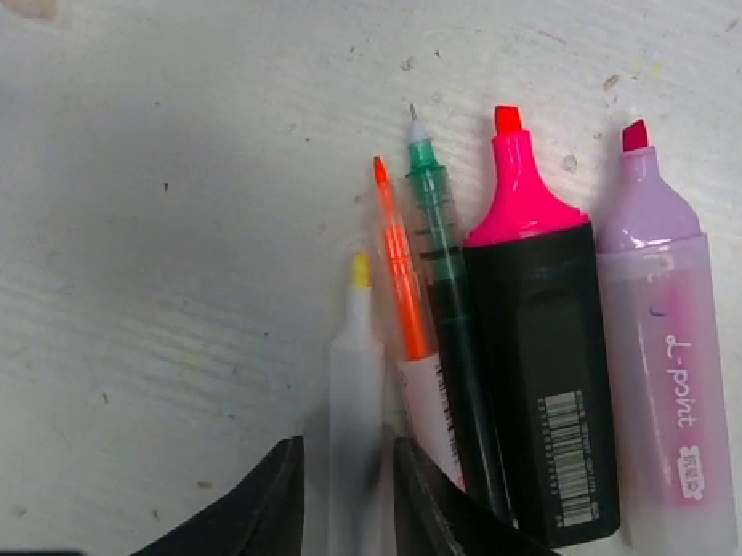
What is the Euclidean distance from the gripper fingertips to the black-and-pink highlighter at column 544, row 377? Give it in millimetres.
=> Around 47 mm
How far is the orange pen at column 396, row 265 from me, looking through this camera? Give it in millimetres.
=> Around 140 mm
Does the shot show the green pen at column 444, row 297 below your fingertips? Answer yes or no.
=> No
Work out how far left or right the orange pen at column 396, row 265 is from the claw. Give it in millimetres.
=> 11 mm to the right
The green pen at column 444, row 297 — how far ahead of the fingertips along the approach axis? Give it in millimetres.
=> Around 17 mm
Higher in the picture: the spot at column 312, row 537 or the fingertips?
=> The fingertips
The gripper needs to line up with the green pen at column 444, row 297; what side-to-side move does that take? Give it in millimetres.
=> 22 mm to the right
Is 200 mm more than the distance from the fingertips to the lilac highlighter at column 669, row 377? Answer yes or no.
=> Yes
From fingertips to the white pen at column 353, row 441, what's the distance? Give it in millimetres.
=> Around 4 mm
